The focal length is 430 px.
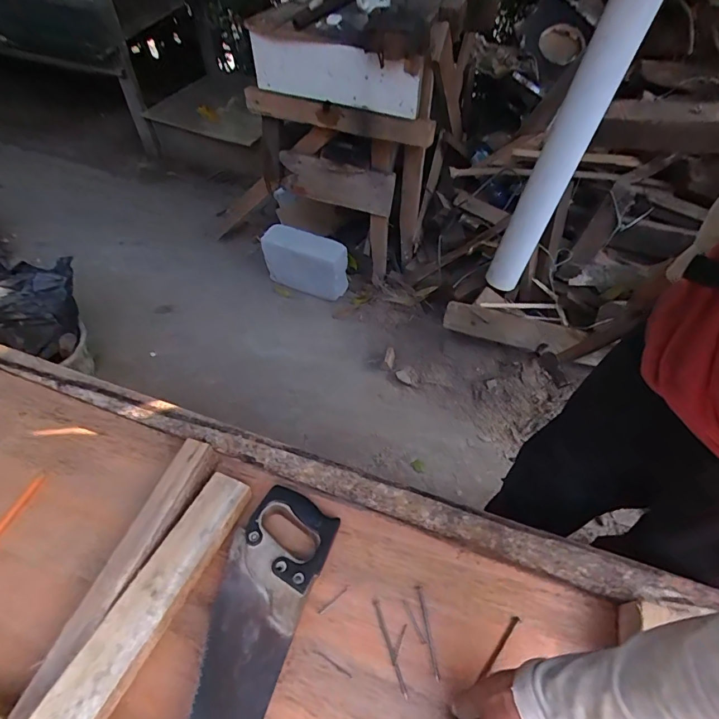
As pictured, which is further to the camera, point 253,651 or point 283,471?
point 283,471

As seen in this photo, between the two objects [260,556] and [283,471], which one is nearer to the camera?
[260,556]

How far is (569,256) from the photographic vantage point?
1.15m

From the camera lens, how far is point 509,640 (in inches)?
20.56

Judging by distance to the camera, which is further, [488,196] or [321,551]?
[488,196]

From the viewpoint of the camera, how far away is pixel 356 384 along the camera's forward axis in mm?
1292

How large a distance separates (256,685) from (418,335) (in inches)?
39.45

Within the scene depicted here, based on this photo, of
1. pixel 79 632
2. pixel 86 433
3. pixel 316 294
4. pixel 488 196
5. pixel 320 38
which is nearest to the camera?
pixel 79 632

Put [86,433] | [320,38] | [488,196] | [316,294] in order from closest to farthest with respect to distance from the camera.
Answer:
1. [86,433]
2. [320,38]
3. [488,196]
4. [316,294]

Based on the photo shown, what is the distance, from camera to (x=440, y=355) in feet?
4.17

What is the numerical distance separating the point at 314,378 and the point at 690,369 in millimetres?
1012

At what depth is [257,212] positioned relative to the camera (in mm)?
1567

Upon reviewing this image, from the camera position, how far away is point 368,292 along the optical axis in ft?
4.82

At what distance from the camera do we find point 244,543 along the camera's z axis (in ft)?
1.84

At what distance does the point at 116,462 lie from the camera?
654 millimetres

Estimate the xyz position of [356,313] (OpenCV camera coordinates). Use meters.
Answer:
(-0.008, -0.156, 1.450)

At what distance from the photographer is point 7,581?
0.55 meters

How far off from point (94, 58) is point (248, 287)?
1166mm

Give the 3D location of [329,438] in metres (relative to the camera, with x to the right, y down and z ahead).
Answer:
(-0.082, 0.216, 1.174)

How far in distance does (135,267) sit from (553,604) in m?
1.52

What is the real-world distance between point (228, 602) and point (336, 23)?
3.948 feet

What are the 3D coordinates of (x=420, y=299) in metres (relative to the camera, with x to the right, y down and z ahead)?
(0.197, -0.194, 1.382)

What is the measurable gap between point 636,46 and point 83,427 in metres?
1.20
